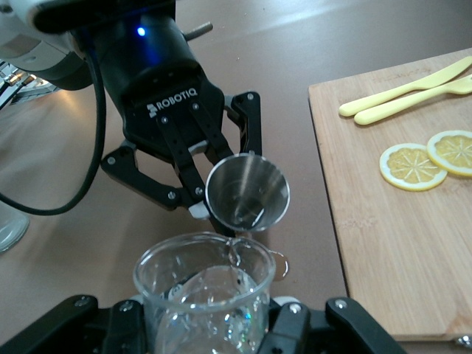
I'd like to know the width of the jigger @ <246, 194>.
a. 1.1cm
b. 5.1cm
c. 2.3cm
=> b
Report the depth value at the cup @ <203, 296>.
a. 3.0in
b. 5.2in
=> b
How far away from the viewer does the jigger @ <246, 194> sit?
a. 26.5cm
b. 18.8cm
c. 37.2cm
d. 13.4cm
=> b
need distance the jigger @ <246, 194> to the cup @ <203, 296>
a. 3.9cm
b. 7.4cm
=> b
